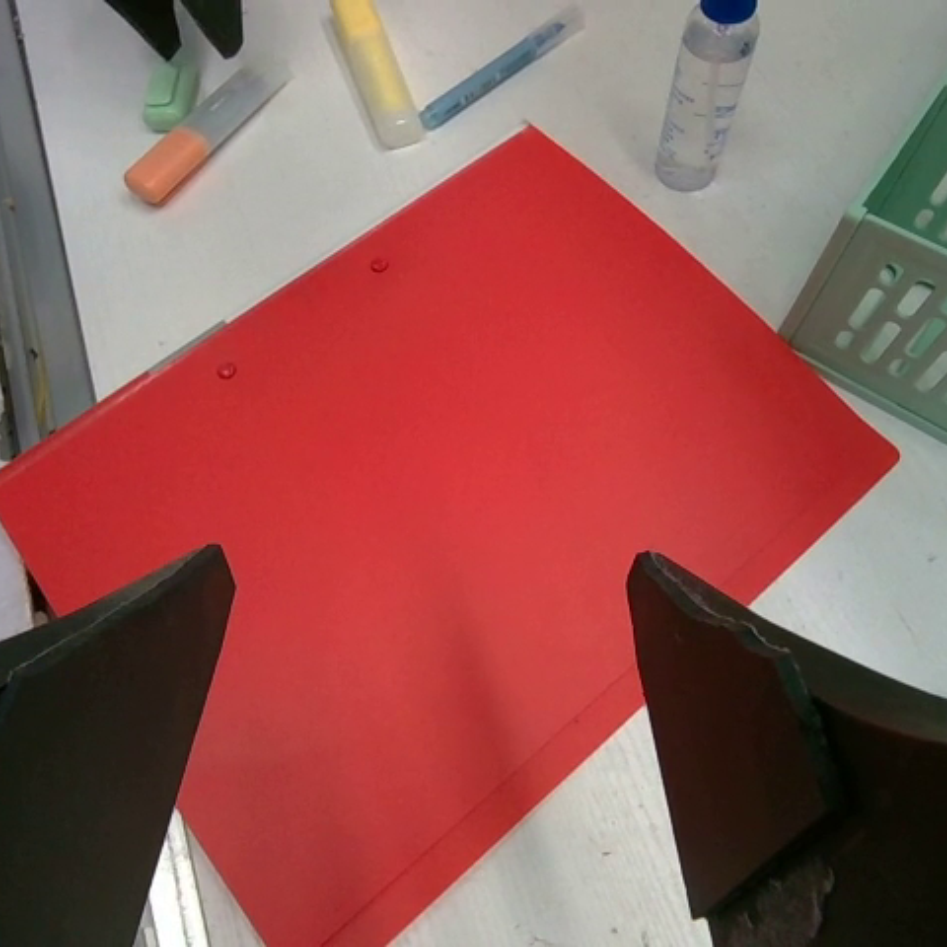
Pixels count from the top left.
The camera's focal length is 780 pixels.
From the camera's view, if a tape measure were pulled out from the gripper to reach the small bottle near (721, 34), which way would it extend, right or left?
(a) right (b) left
a
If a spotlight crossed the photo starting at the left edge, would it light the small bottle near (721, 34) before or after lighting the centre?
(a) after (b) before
a
